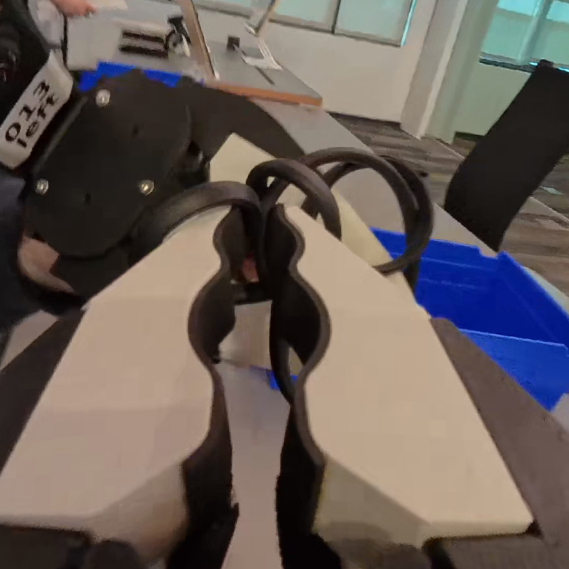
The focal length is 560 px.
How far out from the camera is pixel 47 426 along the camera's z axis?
0.241 feet

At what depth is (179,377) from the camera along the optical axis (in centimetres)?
8.2

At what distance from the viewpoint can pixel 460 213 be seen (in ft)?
4.955

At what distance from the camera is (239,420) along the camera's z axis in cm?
47.7

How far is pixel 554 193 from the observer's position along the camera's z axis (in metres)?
4.487

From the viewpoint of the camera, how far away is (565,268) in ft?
9.940

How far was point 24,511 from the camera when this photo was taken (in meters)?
0.064

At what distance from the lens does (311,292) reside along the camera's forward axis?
3.94 inches

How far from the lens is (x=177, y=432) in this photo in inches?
2.90
